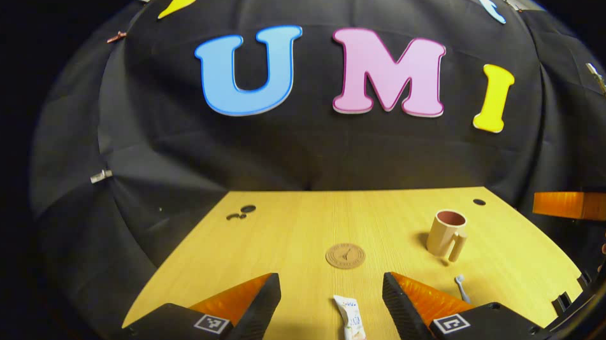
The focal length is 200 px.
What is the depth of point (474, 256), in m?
0.370
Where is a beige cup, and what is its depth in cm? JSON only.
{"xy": [447, 235], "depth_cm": 38.6}
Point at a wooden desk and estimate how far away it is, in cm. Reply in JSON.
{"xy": [307, 226], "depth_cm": 54.7}
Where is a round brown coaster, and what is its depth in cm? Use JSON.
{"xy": [345, 255], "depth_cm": 43.8}
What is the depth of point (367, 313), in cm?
28.7
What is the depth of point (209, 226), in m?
0.516
